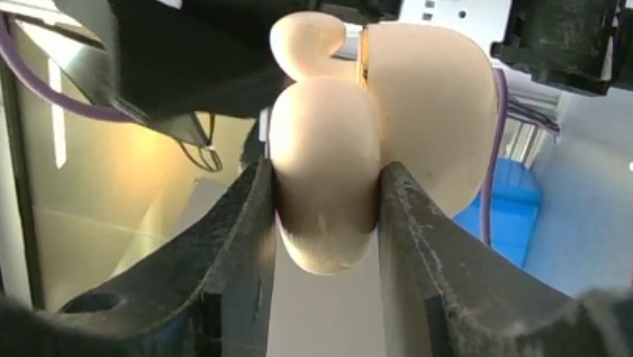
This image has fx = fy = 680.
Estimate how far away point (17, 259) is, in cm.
359.6
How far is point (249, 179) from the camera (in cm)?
12.6
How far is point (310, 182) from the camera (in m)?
0.131
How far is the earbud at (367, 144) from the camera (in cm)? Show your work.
Real size ~ 4.9 cm
Edge pixels: (268, 141), (489, 148)
Size in pixels = sqrt((489 - 268)**2 + (148 - 141)**2) = 221 px
Depth = focal length * real size / size in pixels = 680 * 4.9 / 221 = 15.1 cm
